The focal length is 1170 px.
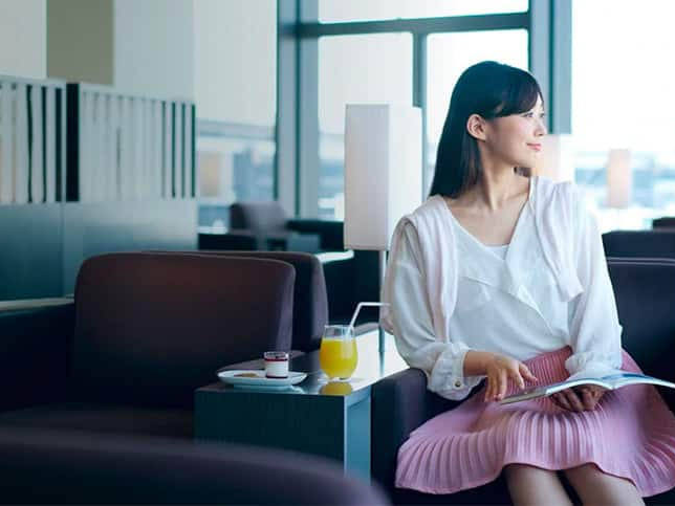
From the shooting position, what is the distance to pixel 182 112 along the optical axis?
5750 mm

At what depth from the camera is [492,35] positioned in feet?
28.5

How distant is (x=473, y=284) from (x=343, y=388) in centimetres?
42

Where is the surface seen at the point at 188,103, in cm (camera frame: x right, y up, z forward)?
(-74, 74, 580)

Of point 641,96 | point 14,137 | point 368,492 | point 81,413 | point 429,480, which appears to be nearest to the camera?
point 368,492

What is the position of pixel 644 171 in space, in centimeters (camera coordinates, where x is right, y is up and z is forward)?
(221, 59, 841)

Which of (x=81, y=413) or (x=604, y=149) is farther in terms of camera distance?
(x=604, y=149)

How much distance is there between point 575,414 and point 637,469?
6.1 inches

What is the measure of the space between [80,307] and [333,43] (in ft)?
21.9

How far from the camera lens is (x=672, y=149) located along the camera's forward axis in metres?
8.30

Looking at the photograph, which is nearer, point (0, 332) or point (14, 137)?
point (0, 332)

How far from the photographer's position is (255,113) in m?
9.13

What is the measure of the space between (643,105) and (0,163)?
5105 mm

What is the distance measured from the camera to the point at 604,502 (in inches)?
81.6

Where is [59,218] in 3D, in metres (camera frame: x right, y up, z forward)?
(-1.15, 0.14, 4.89)

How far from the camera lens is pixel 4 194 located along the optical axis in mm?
4649

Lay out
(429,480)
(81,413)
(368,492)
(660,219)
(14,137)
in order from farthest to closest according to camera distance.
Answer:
(660,219), (14,137), (81,413), (429,480), (368,492)

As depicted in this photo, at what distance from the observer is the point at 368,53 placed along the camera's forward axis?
912cm

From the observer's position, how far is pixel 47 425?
2.56m

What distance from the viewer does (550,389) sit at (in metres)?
2.15

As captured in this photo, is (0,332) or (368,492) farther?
(0,332)

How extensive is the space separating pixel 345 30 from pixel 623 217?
2.59m

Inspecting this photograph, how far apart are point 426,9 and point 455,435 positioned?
22.8 feet
